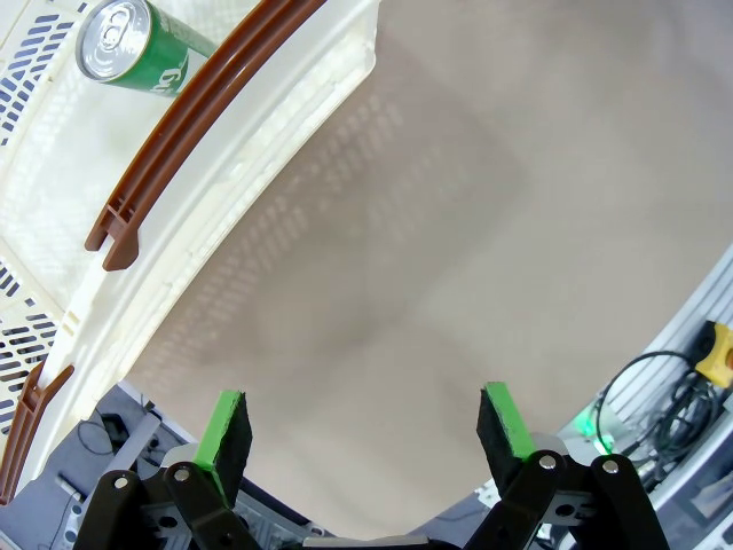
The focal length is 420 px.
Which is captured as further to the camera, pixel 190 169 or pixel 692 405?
pixel 692 405

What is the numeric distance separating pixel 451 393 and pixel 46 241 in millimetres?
421

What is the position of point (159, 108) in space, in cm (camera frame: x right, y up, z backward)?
(-16.9, 14.4, -29.4)

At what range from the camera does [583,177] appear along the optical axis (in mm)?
309

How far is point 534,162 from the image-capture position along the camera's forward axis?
12.06 inches

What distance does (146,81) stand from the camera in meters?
0.194

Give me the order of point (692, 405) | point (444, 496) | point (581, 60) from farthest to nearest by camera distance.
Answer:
point (692, 405) → point (444, 496) → point (581, 60)

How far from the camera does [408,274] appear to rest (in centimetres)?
33.4

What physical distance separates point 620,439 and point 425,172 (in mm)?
532

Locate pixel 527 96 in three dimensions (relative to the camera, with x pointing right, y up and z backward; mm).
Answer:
(130, 148, -292)

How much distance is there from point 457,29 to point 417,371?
289mm

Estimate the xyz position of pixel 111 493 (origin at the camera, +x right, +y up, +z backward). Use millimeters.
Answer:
(-60, -50, -77)

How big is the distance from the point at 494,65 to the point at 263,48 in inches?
9.70

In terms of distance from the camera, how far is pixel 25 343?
281 millimetres

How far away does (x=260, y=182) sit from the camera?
29.1 centimetres

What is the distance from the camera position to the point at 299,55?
0.129 m

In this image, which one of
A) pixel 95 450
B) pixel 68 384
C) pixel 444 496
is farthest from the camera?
pixel 95 450

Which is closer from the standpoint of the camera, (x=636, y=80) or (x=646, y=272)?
(x=636, y=80)

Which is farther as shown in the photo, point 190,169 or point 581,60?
point 581,60

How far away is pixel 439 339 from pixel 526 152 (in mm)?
172

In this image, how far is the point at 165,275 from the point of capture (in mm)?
245

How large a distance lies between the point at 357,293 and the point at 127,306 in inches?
7.67

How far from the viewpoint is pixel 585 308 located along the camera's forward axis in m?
0.342
